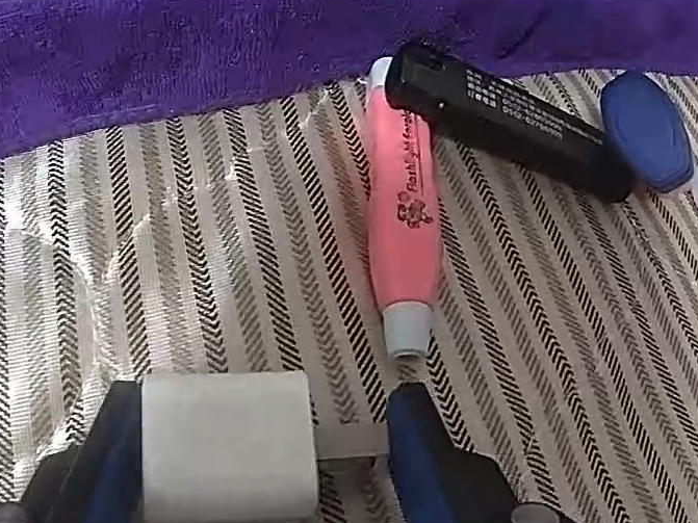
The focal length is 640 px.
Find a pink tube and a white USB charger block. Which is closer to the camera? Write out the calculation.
Pink tube: at (404, 201), depth ≈ 14.8 cm
White USB charger block: at (227, 450), depth ≈ 9.9 cm
Comparison: 9.9 < 14.8
Answer: white USB charger block
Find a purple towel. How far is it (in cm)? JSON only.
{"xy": [279, 14], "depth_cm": 14.9}
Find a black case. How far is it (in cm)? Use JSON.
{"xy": [518, 123], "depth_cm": 16.0}
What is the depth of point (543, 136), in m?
0.161
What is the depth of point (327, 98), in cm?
17.8
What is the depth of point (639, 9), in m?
0.174
